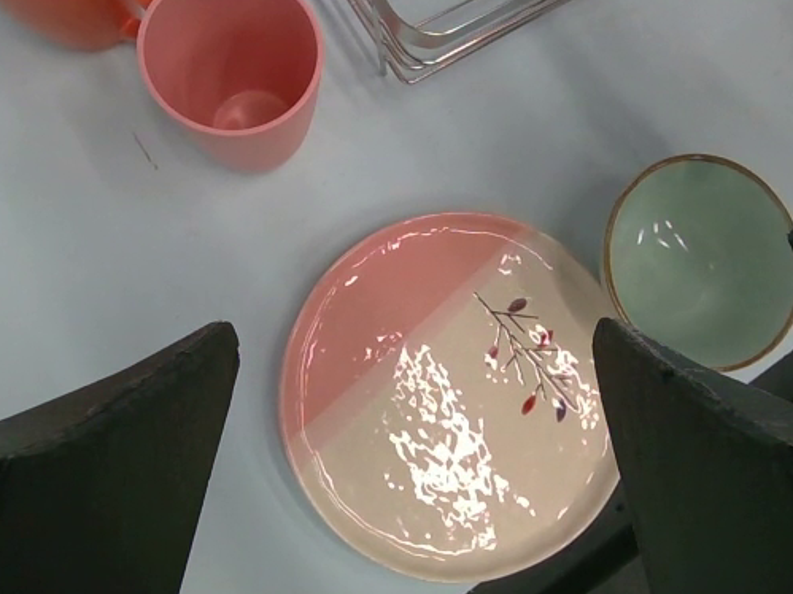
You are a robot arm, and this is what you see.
(1) Do you need to move left to be aligned with the cups? Yes or no?
Solution: yes
(2) Give the straight-line distance between the pink plate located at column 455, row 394 and the tool tip. In centimetres, please.
Solution: 21.6 centimeters
(3) How far should I advance the hand so its fingertips are level with the cups in centimetres?
Solution: 21.3 centimeters
